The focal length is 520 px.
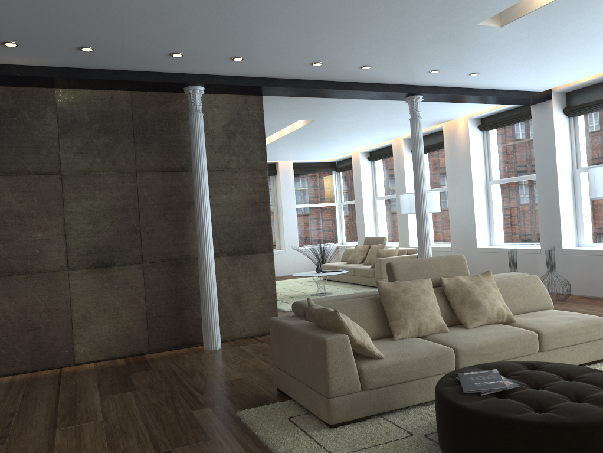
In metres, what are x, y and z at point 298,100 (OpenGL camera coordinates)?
(-0.04, 1.72, -7.11)

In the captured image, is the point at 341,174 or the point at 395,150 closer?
the point at 395,150

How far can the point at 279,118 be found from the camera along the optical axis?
8.23 meters

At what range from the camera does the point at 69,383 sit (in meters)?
4.80

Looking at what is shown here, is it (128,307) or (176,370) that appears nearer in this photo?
(176,370)

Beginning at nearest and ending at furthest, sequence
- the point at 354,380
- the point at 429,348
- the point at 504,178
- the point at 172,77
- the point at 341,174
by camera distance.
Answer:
the point at 354,380 < the point at 429,348 < the point at 172,77 < the point at 504,178 < the point at 341,174

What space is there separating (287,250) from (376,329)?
9.80 m

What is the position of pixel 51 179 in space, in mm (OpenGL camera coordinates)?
(-2589, 489, -5421)

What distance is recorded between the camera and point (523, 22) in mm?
4756

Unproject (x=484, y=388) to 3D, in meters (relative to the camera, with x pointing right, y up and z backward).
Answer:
(0.95, -0.85, -2.73)

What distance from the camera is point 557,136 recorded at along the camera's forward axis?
7.75m

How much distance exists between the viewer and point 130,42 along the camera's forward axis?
4571 millimetres

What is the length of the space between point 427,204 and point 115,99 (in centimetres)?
405

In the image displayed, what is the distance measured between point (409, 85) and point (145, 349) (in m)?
4.53

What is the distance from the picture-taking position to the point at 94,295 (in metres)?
5.56

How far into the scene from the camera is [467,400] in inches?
105

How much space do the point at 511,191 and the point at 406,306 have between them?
19.2ft

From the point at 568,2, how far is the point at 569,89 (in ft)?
12.0

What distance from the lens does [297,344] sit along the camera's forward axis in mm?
3631

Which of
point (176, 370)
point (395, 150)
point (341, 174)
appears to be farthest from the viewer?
point (341, 174)

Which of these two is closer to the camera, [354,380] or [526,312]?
[354,380]

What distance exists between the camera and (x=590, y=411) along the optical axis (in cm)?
238

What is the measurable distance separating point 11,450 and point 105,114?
139 inches
